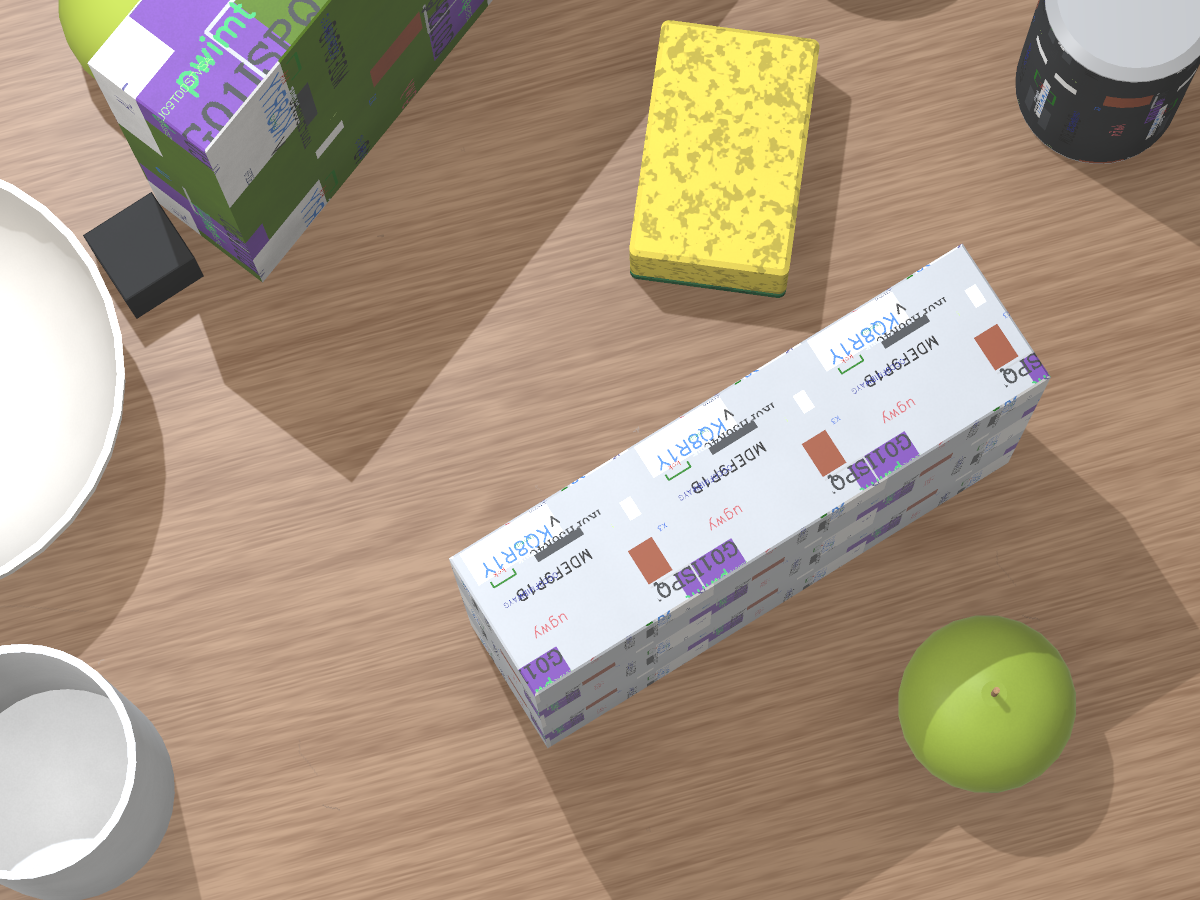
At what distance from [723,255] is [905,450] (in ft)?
0.554

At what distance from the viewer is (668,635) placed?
4.402 ft

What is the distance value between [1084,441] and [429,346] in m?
0.262

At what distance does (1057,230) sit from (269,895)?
1.338 feet

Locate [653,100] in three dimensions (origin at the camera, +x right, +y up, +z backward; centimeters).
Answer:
(2.1, 13.7, -145.0)

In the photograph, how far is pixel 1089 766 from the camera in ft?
4.717

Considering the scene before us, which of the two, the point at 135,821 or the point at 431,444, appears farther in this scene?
the point at 431,444

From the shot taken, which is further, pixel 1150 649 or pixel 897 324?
pixel 1150 649

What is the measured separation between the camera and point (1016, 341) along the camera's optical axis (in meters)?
1.305

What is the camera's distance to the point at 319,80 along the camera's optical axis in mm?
1355

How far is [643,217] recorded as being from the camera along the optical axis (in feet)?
4.725

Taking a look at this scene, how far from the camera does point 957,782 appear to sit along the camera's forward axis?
1400 mm

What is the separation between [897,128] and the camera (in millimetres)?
1488

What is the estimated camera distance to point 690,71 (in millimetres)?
1451

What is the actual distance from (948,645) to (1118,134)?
0.698ft

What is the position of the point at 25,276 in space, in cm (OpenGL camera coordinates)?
(-22.7, 6.8, -146.0)
